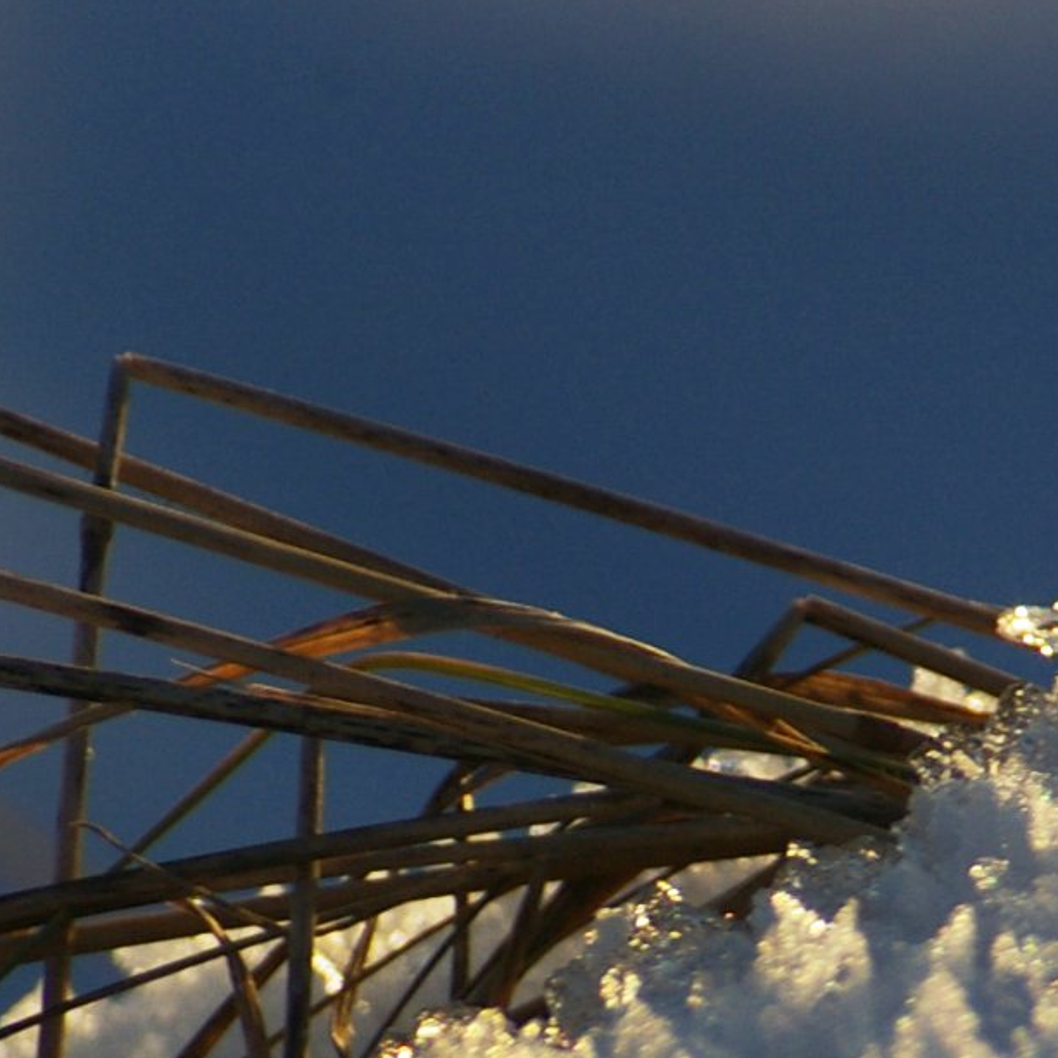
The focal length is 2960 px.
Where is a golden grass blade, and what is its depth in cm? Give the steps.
Location: (565, 494)
Endpoints: (123, 354), (998, 618)
Size in the image = √((998 − 123)² + (618 − 354)²) = 914 px
Real size ≈ 9.0 cm
Distance = focal length × real size / size in the image = 2960 × 9.0 / 914 = 29.1 cm
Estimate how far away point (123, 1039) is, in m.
0.329
